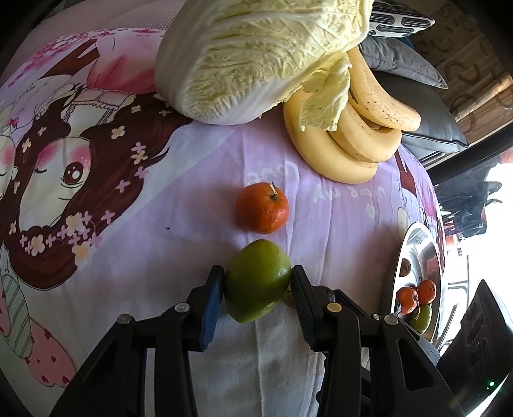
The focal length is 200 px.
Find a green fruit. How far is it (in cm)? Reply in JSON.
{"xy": [257, 278], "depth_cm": 10.6}
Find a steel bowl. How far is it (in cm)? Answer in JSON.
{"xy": [417, 248], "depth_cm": 24.3}
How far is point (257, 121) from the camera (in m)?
0.174
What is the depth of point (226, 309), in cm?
12.5
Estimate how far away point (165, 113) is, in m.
0.141
